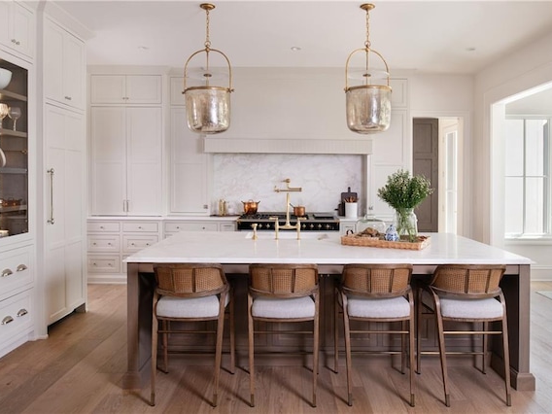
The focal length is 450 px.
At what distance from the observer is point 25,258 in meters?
3.57

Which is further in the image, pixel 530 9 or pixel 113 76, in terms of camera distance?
pixel 113 76

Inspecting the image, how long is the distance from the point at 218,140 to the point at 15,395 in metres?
3.81

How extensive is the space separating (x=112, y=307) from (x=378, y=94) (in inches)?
137

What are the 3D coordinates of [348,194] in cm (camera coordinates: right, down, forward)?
(101, -17, 624)

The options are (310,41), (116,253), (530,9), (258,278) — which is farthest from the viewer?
(116,253)

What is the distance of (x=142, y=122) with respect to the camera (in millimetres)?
5833

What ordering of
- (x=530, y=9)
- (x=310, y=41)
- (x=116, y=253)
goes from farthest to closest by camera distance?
(x=116, y=253) > (x=310, y=41) > (x=530, y=9)

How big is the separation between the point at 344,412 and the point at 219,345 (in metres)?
0.83

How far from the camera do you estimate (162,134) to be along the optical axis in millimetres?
5843

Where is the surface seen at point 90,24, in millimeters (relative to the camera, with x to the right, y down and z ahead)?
(-1796, -1767, 4286)

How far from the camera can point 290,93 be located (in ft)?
19.5

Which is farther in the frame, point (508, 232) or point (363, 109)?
point (508, 232)

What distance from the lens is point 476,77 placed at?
6189 mm

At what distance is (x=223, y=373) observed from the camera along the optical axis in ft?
10.0

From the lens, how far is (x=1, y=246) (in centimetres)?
325

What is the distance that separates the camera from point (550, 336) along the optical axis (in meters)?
3.93

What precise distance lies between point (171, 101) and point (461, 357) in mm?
4562

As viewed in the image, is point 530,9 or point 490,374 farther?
point 530,9

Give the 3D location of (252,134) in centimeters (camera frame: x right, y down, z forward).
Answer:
(-32, -96, 592)

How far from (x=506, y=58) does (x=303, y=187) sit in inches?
117

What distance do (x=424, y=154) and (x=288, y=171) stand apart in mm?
2895

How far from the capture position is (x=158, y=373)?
3.07 metres
